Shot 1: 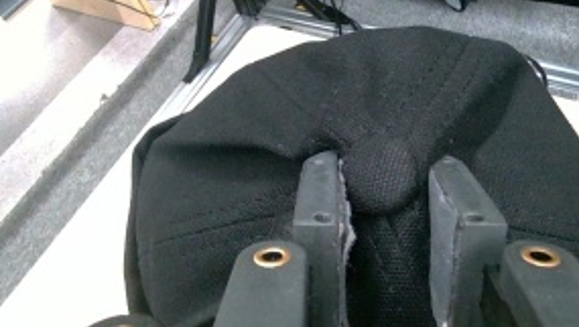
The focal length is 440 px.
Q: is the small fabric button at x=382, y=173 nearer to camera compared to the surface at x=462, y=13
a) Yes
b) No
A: a
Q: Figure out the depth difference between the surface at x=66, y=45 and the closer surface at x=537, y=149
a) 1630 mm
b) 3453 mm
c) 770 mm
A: a
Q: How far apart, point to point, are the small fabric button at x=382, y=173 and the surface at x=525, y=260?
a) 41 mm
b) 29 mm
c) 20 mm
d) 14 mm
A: a
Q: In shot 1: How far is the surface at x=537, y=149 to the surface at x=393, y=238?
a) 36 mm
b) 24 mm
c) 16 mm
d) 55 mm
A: d
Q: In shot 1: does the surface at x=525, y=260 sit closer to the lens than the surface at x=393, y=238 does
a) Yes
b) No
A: a
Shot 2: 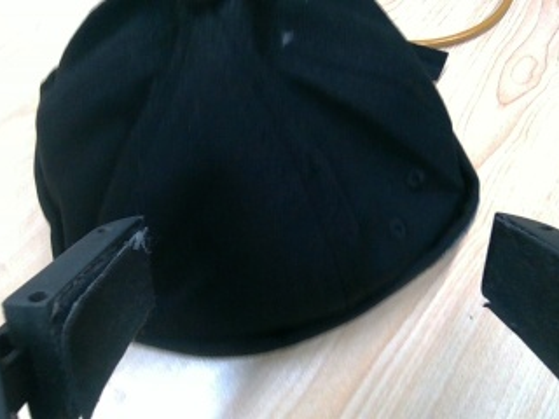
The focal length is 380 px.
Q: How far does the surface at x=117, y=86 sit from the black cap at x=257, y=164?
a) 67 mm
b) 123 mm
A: a
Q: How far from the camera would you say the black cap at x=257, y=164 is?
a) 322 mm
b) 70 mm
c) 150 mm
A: c
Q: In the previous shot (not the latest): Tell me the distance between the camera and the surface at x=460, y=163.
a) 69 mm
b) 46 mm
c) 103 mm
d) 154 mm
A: c
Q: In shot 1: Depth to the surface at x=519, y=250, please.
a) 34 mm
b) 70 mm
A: b
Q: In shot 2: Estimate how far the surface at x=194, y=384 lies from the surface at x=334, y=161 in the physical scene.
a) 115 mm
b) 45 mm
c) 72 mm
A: a
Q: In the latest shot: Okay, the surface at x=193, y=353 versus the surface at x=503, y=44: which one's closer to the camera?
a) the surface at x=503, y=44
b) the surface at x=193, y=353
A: b
